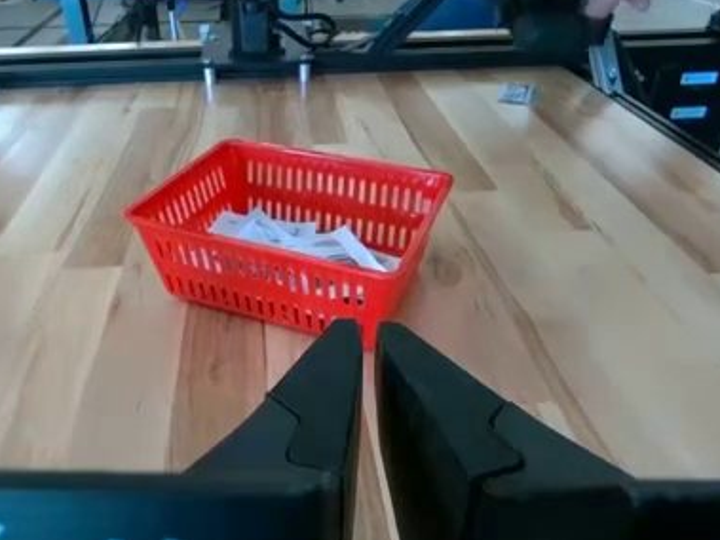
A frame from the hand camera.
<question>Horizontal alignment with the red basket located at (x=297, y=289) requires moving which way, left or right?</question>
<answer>left</answer>
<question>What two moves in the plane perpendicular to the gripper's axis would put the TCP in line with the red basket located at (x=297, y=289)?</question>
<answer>left: 2.2 cm, then down: 6.7 cm</answer>
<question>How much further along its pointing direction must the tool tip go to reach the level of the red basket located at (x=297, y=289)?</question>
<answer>about 18.0 cm</answer>
